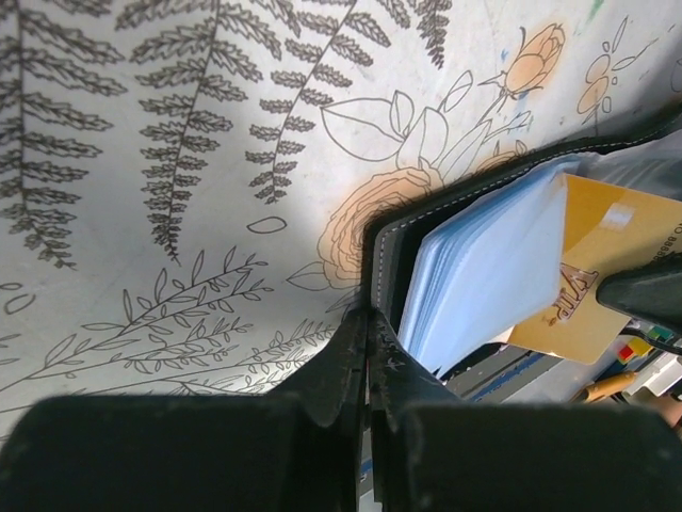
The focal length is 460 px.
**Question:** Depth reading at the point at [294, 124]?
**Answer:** 8.7 centimeters.

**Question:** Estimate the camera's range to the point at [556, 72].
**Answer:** It's 11.8 centimeters away.

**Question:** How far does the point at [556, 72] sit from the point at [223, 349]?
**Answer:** approx 11.5 centimeters

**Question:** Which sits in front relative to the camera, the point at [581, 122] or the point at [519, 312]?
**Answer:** The point at [581, 122] is nearer.

